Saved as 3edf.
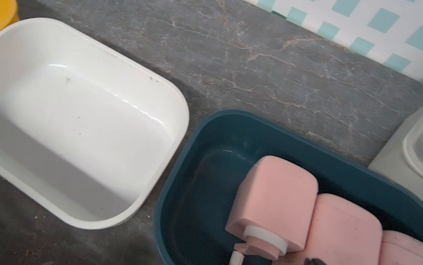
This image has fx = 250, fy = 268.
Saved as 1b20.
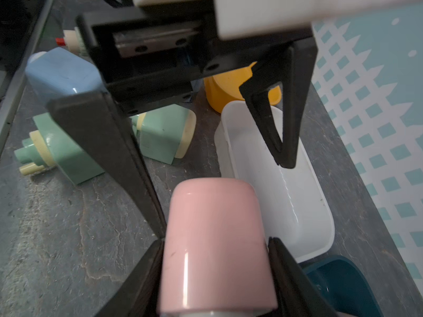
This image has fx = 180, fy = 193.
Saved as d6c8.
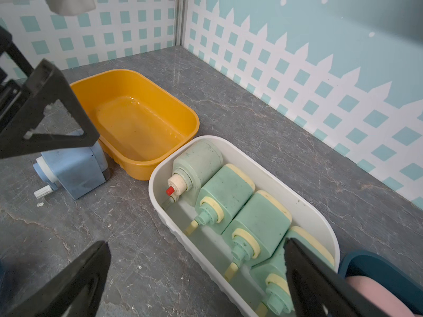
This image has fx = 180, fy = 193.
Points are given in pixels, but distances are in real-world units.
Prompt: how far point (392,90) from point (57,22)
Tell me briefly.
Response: Point (392,90) and point (57,22) sit about 779 mm from each other.

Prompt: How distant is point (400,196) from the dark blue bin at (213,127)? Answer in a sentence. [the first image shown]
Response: The distance from the dark blue bin at (213,127) to point (400,196) is 189 mm.

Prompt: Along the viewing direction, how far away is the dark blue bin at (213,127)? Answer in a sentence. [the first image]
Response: The dark blue bin at (213,127) lies at roughly 270 mm from the camera.

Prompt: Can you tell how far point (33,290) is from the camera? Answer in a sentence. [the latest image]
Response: Seen from the camera, point (33,290) lies at a depth of 189 mm.

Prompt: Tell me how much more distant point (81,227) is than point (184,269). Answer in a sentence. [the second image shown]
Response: Behind point (184,269), at a greater camera distance, sits point (81,227), by 135 mm.

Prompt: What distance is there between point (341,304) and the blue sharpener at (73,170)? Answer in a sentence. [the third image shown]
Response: Going straight from point (341,304) to the blue sharpener at (73,170) covers 271 mm.

